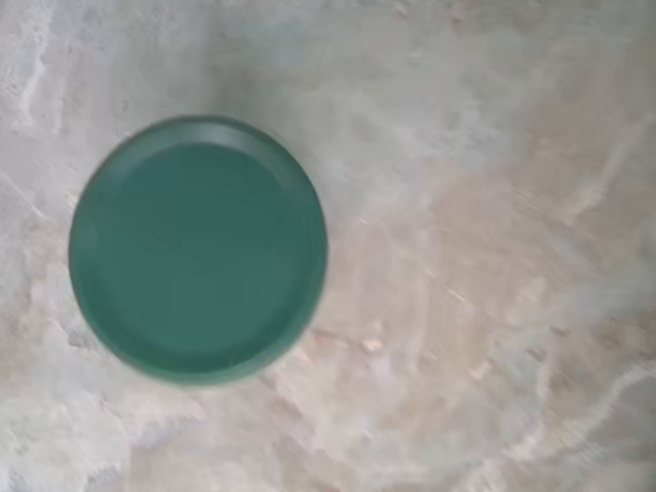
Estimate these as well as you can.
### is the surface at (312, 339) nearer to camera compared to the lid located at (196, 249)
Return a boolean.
false

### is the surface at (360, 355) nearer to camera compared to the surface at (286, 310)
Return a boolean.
false

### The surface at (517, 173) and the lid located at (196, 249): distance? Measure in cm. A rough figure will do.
~19 centimetres

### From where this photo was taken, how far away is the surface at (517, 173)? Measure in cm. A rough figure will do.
~32 centimetres

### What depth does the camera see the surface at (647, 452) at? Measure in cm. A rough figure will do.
~30 centimetres

